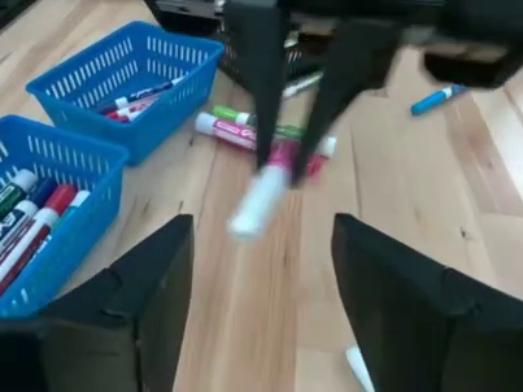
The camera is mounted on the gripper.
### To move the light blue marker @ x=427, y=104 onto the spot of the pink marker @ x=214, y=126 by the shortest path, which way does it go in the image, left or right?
left

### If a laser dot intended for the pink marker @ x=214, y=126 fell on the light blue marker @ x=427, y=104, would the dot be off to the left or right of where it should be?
right

